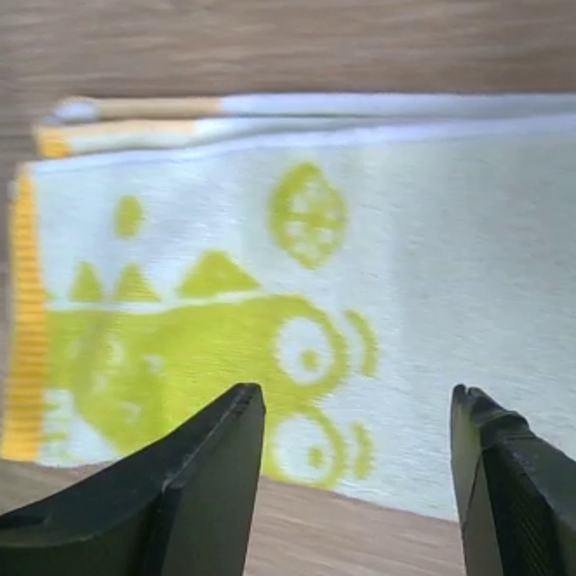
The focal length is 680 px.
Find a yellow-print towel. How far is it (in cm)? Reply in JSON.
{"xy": [361, 254], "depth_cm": 22.3}
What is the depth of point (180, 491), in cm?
8.5
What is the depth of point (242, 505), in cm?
12.3
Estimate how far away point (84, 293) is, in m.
0.266
